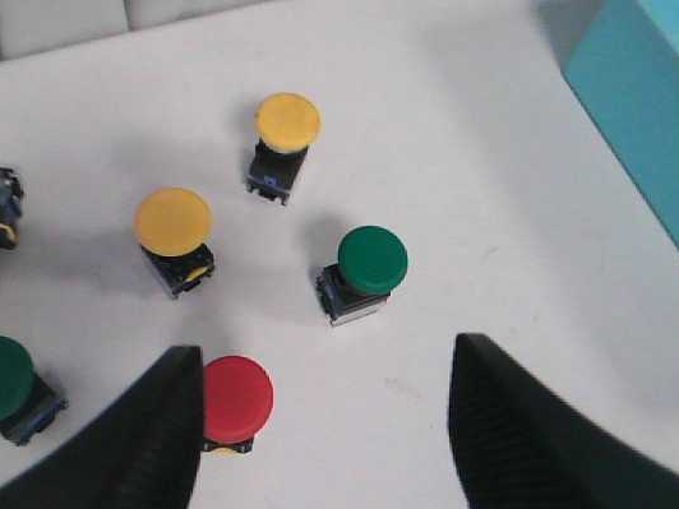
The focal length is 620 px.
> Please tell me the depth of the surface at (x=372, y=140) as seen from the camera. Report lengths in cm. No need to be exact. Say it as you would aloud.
forty-five centimetres
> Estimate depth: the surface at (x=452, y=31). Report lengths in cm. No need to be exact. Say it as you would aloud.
fifty-one centimetres
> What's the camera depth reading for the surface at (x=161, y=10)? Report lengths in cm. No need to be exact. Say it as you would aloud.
forty-five centimetres
